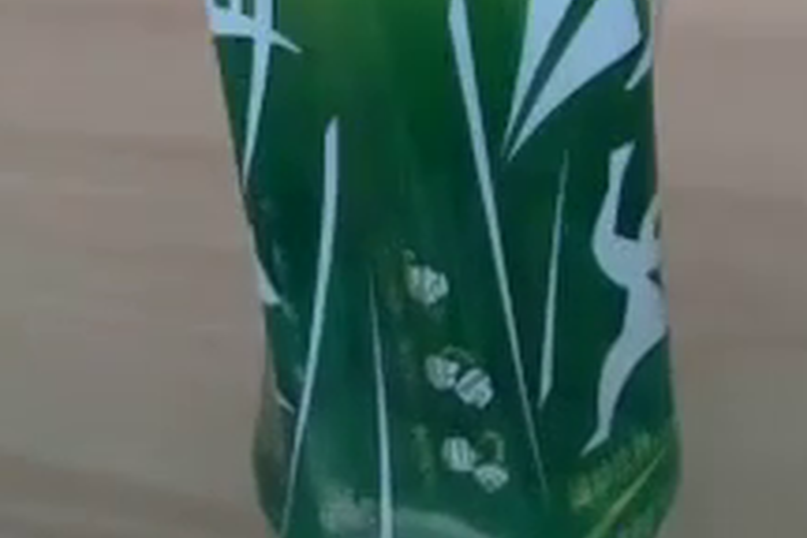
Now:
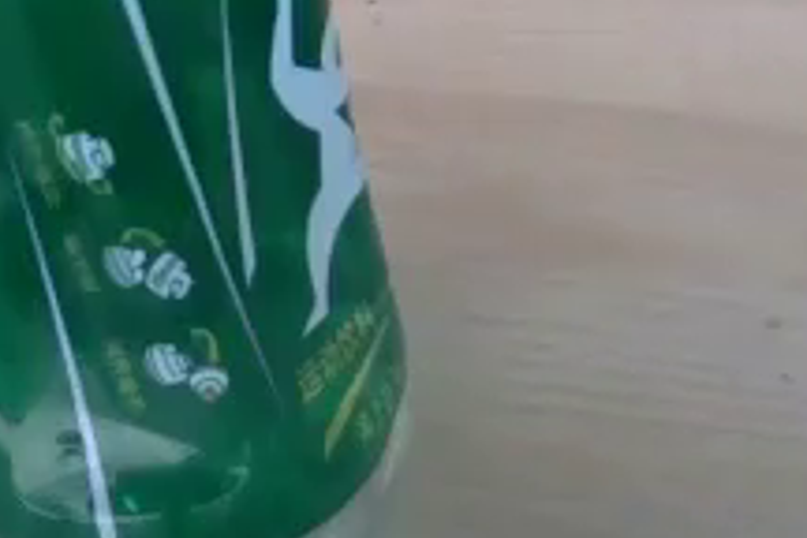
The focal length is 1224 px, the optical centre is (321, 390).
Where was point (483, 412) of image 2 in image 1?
[715, 496]
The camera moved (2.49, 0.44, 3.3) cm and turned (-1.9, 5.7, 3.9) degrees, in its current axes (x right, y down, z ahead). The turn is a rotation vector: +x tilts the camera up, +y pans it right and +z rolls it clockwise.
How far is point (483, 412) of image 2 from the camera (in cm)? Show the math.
Match in image 1: (715, 496)
Lens distortion: small
Without the rotation = (715, 496) rotated by (1.9, -5.7, -3.9) degrees = (589, 431)
Parallax in x = 589 - 483 = 106 px
Pixels from centre = 589 - 321 = 268 px
Depth = (focal length * move right - pixels from centre * move ahead) / parallax = (1224 * 2.49 - 268 * 3.3) / 106 = (3047.76 - 884.4) / 106 = 2163.36 / 106 = 20.4 cm
